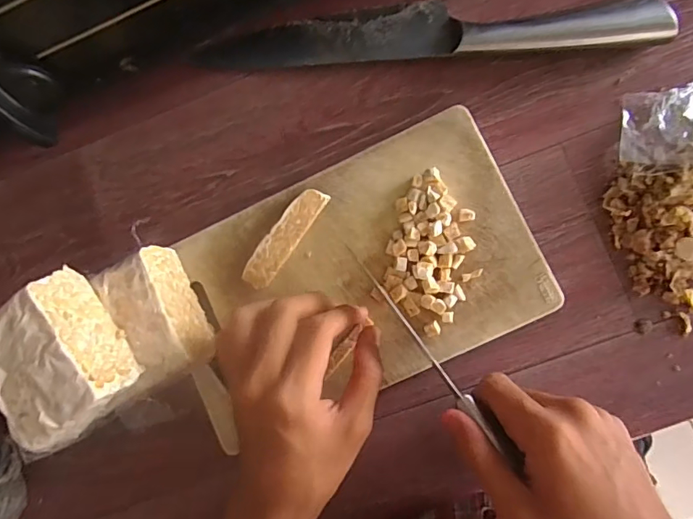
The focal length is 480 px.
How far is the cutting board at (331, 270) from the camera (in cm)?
31.6
